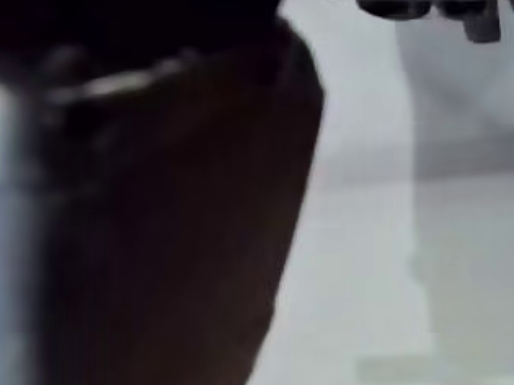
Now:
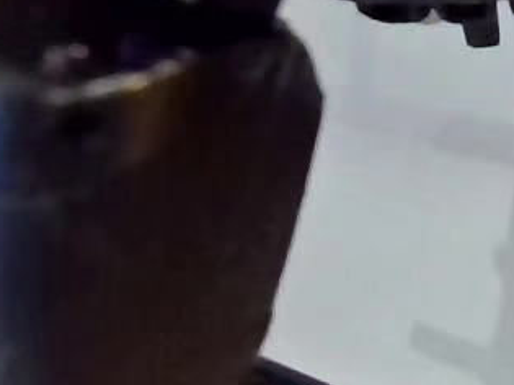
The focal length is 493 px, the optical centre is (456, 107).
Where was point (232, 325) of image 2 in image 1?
on the gripper
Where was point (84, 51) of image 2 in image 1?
on the gripper
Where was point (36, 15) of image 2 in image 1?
on the gripper
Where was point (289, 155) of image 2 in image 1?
on the gripper
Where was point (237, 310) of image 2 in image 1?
on the gripper
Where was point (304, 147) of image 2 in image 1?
on the gripper
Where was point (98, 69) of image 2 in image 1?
on the gripper
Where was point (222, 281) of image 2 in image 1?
on the gripper
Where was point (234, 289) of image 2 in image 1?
on the gripper
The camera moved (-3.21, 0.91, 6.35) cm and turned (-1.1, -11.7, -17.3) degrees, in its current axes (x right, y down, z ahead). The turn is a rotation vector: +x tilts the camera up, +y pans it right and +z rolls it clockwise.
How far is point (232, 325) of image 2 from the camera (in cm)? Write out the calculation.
Match in image 1: it moves with the camera, so can't triangulate
Depth ~ 6.6 cm
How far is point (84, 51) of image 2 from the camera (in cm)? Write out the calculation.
Match in image 1: it moves with the camera, so can't triangulate
Depth ~ 4.4 cm
